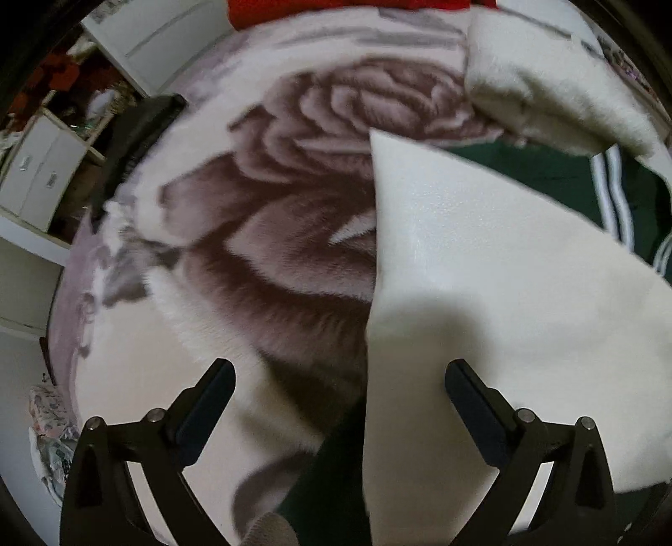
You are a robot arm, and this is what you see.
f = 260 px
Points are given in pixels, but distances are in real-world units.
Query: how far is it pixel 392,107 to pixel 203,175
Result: approx. 0.23 metres
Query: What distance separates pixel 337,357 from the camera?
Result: approx. 0.17 metres
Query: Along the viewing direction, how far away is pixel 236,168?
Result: approx. 0.24 metres
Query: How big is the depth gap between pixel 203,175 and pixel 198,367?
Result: approx. 0.06 metres
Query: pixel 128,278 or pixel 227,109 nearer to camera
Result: pixel 128,278
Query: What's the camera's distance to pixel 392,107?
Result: approx. 0.23 metres
